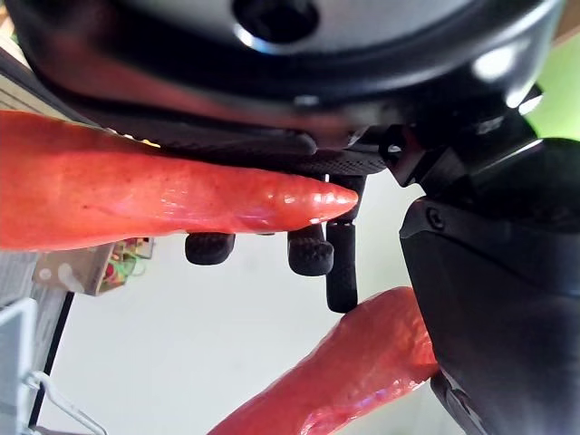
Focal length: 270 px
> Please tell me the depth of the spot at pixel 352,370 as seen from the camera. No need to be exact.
Approx. 10 centimetres.
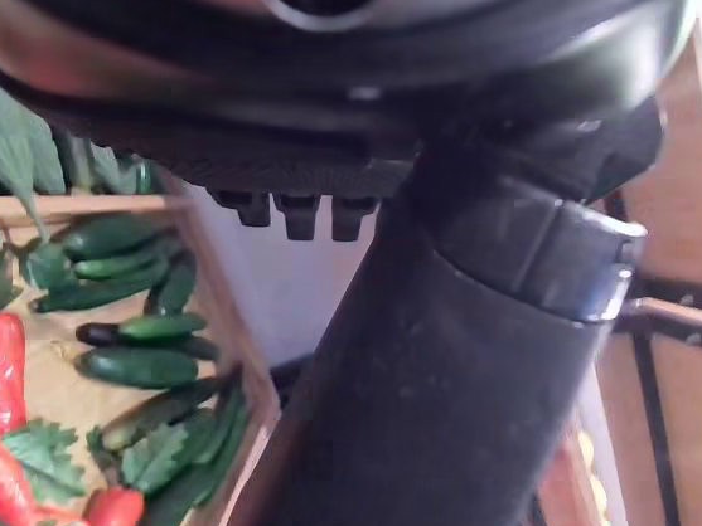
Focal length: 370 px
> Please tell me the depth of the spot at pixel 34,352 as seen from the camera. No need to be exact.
Approx. 33 centimetres.
